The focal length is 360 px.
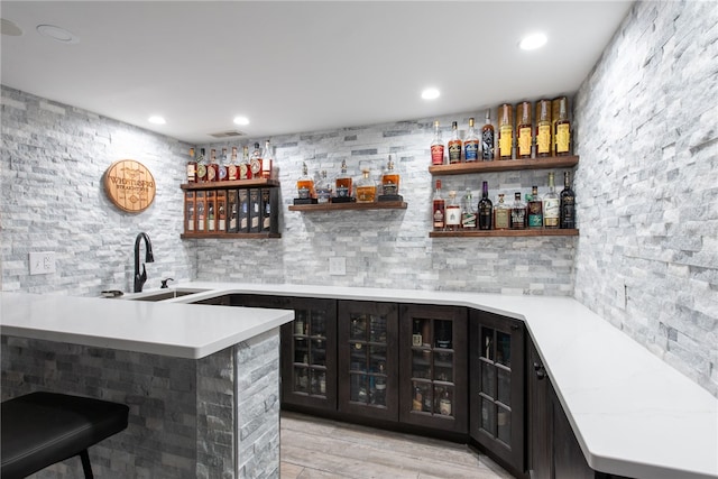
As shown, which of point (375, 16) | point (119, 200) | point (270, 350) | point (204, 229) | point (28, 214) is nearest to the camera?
point (270, 350)

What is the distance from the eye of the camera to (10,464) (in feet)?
3.25

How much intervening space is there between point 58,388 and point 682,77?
267cm

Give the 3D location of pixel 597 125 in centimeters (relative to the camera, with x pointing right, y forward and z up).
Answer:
(132, 202, 64)

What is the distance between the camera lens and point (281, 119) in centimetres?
304

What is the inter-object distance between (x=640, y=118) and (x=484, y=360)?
156 cm

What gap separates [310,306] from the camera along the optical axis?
2801 mm

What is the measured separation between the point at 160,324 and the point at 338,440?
68.0 inches

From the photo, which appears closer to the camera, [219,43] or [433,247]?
[219,43]

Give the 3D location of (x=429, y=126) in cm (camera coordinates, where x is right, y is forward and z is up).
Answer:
(58, 300, 94)

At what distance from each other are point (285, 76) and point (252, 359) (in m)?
1.74

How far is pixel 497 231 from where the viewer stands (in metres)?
2.64

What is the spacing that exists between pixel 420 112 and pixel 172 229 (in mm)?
2581

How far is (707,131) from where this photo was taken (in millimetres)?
1042

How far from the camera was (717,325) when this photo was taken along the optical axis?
997 mm

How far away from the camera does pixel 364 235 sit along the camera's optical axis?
10.5 ft

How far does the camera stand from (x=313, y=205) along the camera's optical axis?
10.4 ft

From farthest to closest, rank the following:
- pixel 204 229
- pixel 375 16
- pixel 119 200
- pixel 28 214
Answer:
pixel 204 229
pixel 119 200
pixel 28 214
pixel 375 16

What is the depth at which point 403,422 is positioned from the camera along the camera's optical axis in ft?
8.36

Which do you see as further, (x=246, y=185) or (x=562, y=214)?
(x=246, y=185)

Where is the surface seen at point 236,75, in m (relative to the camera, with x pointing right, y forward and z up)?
(-0.75, 2.22, 1.00)

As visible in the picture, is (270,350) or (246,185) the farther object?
(246,185)

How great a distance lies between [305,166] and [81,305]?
2.12 m
